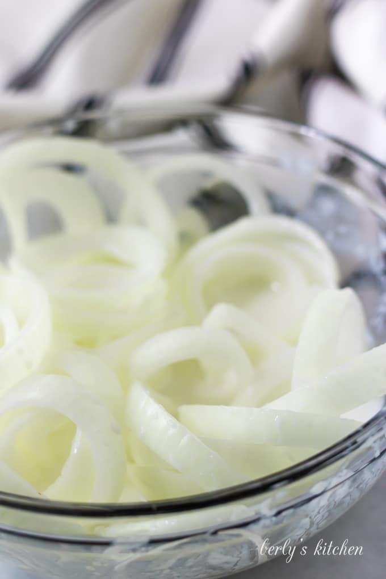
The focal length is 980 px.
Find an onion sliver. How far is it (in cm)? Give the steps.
Position in the image: (265, 425)
Endpoints: (180, 418), (357, 427)
Apparent size = √((357 - 180)² + (427 - 418)²) = 177 px
True size ≈ 5.8 cm
Depth = focal length × true size / apparent size = 980 × 5.8 / 177 = 32.1 cm
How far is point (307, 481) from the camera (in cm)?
29.6
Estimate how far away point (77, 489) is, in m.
0.33
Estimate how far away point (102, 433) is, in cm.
32.5
